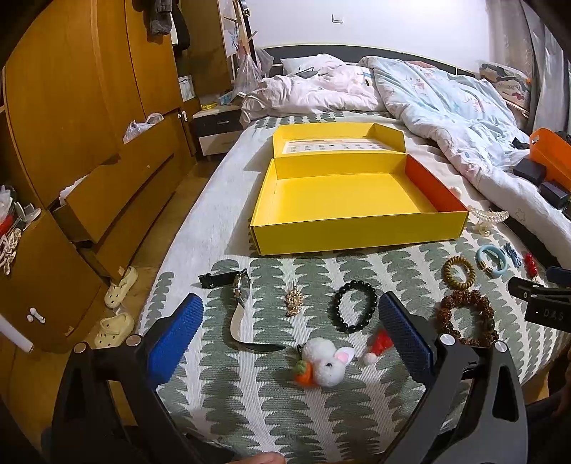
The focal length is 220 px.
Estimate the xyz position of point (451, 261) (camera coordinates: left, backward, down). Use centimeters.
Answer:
(-24.5, -26.0, 4.2)

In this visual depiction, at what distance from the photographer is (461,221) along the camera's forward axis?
0.262 m

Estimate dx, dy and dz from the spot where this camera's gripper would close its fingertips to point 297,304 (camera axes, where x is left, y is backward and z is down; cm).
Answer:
(-1.4, -13.5, 5.5)

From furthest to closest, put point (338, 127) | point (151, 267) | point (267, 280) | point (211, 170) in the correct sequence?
point (211, 170)
point (151, 267)
point (338, 127)
point (267, 280)

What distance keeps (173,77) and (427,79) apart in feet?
5.627

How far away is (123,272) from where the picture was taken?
0.794 m

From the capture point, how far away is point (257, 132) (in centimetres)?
81.7

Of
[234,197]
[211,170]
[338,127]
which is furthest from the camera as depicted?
[211,170]

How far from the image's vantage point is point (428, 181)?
0.372 m

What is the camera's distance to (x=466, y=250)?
0.886 ft

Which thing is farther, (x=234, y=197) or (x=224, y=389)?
(x=234, y=197)

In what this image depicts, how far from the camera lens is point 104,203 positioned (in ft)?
2.061

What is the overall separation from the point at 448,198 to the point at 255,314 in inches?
14.20

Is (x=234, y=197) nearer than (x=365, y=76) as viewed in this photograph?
Yes

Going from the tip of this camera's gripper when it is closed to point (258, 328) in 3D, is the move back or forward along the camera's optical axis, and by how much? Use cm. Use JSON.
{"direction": "forward", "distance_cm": 11.1}

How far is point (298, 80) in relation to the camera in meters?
0.936

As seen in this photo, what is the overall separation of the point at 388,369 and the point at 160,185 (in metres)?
1.266

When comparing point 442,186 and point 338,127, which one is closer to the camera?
point 442,186

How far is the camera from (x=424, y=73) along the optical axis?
922mm

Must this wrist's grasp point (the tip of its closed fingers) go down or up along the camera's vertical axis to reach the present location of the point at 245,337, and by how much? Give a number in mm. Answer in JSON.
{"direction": "down", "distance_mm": 86}

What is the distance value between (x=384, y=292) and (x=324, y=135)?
0.571m

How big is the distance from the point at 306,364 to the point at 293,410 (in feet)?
0.186

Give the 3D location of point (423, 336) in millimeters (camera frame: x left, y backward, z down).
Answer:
(-52, -66, 39)

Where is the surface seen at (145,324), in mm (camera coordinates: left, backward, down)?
(217, -267, 142)

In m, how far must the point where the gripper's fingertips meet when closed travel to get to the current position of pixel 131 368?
0.097

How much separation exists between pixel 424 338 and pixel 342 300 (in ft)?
0.691

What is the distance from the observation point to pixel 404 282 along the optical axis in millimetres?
266
